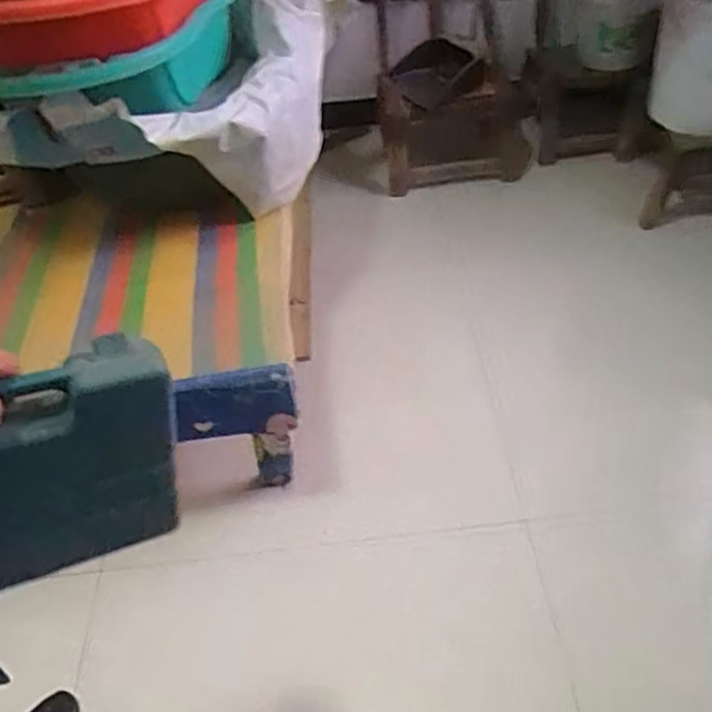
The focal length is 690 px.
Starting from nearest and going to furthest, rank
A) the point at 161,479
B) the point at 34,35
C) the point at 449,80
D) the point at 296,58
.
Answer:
the point at 161,479 → the point at 34,35 → the point at 296,58 → the point at 449,80

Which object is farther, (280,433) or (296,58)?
(296,58)

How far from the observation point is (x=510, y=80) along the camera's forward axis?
7.076ft

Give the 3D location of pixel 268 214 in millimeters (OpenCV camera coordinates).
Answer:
(-176, -285, 1362)

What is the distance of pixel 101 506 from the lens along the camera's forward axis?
0.70m

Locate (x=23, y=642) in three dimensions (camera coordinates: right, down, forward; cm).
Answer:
(-56.3, 48.2, 121.0)

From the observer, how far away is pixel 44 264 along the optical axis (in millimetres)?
1567

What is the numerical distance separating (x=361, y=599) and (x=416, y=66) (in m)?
1.72

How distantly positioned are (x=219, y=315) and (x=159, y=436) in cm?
71.0

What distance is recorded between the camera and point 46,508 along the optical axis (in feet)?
2.27

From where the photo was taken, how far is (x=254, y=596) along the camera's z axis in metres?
1.32

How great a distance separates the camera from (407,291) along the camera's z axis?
1.93 meters

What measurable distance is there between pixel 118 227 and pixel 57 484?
922 millimetres

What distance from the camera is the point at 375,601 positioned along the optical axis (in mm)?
1306

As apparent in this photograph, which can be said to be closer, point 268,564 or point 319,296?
point 268,564

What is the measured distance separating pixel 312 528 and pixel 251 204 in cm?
64.1

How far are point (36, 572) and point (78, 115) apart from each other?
2.616 ft

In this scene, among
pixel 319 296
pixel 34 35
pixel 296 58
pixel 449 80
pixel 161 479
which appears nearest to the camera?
pixel 161 479

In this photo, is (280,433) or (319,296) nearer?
(280,433)

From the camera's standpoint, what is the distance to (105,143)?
1.20 m

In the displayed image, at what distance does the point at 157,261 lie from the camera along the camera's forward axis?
144.8cm

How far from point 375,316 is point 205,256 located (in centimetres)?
66.4

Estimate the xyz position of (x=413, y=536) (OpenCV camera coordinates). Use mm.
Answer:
(109, 340, 1324)
